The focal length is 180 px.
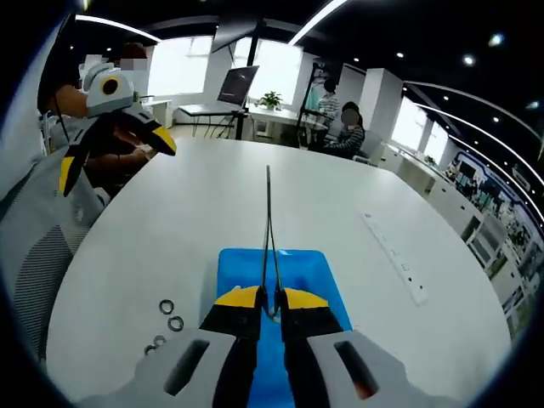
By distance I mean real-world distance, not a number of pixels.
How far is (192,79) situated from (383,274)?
16.005ft

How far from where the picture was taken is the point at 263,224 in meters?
0.31

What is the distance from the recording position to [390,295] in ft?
0.72

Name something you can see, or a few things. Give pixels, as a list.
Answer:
- tweezers (268, 222)

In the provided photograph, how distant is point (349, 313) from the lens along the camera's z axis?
191mm

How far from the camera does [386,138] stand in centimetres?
347.9

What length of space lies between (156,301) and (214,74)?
4.68 m

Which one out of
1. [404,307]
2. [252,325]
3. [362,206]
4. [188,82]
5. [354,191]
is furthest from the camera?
[188,82]

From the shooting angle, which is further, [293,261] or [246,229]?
[246,229]

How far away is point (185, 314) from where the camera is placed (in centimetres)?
15.5

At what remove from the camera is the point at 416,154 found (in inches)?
153.55

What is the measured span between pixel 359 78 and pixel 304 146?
132.50 inches

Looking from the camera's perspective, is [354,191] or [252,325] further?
[354,191]

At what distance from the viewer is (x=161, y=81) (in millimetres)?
3014

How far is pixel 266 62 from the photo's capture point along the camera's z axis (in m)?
3.19

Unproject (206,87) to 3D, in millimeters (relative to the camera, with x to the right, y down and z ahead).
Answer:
(-1604, -2881, 3414)

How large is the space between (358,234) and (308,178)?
0.24 meters

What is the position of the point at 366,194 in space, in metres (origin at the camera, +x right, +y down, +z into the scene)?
(0.304, -0.043, 0.523)
